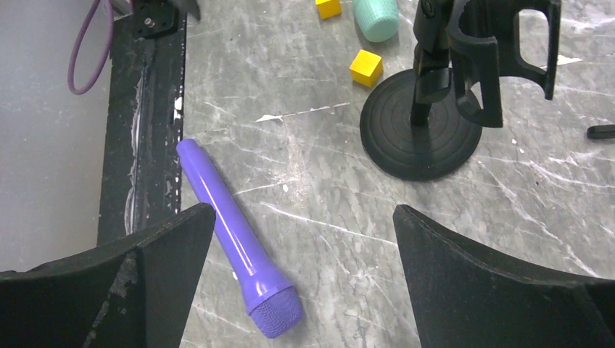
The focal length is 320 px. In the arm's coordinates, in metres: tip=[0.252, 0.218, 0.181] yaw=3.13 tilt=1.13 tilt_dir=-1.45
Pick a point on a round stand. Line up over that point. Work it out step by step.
Round stand: pixel (417, 152)
Spot straight below the gripper: (355, 232)
Gap right in the image ≈ 0.063 m
Gap up in the image ≈ 0.073 m
Image right, in the arm's axes = (cos(yaw), sin(yaw)) = (cos(3.13), sin(3.13)) = (-1.000, 0.012)
Image up, in the arm's axes = (-sin(yaw), cos(yaw)) = (-0.012, -1.000)
Move = gap right · image right + gap up · image up = 0.063 · (-1.000, 0.012) + 0.073 · (-0.012, -1.000) = (-0.064, -0.072) m
New position = tip + move = (0.252, 0.218) + (-0.064, -0.072) = (0.188, 0.146) m
Length of the move = √((-0.064)² + (-0.072)²) = 0.096 m
Already lined up (within 0.02 m)? 0.096 ≥ 0.02, so no
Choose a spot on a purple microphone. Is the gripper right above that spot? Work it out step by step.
Purple microphone: pixel (274, 308)
Spot straight below the gripper: (355, 232)
Gap right in the image ≈ -0.066 m
Gap up in the image ≈ -0.067 m
Image right, in the arm's axes = (cos(yaw), sin(yaw)) = (cos(3.13), sin(3.13)) = (-1.000, 0.012)
Image up, in the arm's axes = (-sin(yaw), cos(yaw)) = (-0.012, -1.000)
Move = gap right · image right + gap up · image up = -0.066 · (-1.000, 0.012) + (-0.067) · (-0.012, -1.000) = (0.067, 0.066) m
New position = tip + move = (0.252, 0.218) + (0.067, 0.066) = (0.319, 0.284) m
Length of the move = √(0.067² + 0.066²) = 0.094 m
Lined up (within 0.02 m)? 0.094 ≥ 0.02, so no
